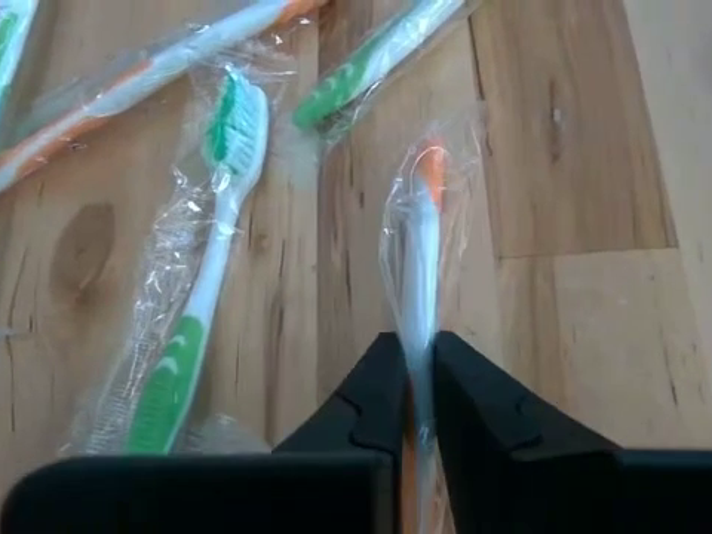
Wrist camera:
**Question:** Between the wrapped orange-tipped toothbrush at x=417, y=223 and the point at x=239, y=67, which is further from where the shot was taken?
**Answer:** the point at x=239, y=67

**Question:** Answer this for the image: the point at x=494, y=333 closer to the camera than the point at x=97, y=79? Yes or no?
**Answer:** yes

**Question:** Can you tell how far the point at x=435, y=106 is from the camera? No need to be exact.
**Answer:** 13 cm

**Question:** Range to the point at x=312, y=152? No need to be exact.
**Answer:** 13 cm

**Question:** Estimate the distance between the camera and the point at x=568, y=128. No need to be exact.
**Answer:** 12 cm

**Question:** From this vantage point, how far off is the point at x=249, y=235? No need to be exact.
**Answer:** 13 cm

**Question:** How far does the point at x=435, y=106 sit from the point at x=494, y=333? No need to be exact.
**Answer:** 6 cm

